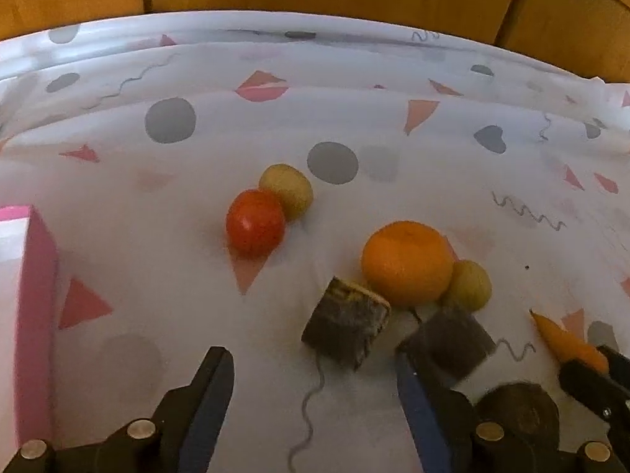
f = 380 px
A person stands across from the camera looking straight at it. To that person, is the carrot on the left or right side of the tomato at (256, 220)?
Left
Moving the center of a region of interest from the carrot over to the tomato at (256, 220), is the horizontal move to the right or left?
Left
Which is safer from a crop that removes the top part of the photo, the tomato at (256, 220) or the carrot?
The carrot
